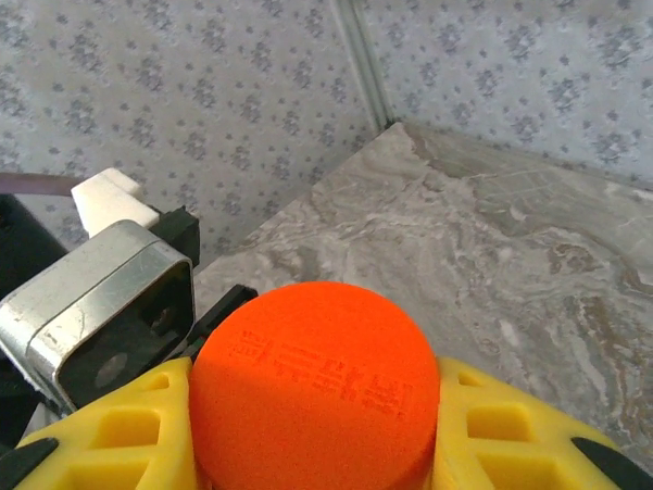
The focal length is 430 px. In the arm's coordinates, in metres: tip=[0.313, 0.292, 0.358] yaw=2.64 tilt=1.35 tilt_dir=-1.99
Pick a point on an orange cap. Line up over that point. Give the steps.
Orange cap: at (316, 387)
Where the gripper would land: (311, 390)
Offset right in the picture ≈ 0.006 m
Offset up in the picture ≈ -0.007 m
Picture right, in the arm's axes = (cos(yaw), sin(yaw)) = (cos(2.64), sin(2.64)) = (-0.877, 0.481)
Picture up, in the arm's axes = (-sin(yaw), cos(yaw)) = (-0.481, -0.877)
Move = offset right × picture right + offset up × picture up = 0.006 × (-0.877, 0.481) + (-0.007) × (-0.481, -0.877) = (-0.002, 0.009) m
Goal = tip + move = (0.313, 0.292) + (-0.002, 0.009) = (0.311, 0.301) m
Length of the move = √((-0.002)² + 0.009²) = 0.009 m
Already lined up (within 0.02 m)? 0.009 < 0.02, so yes
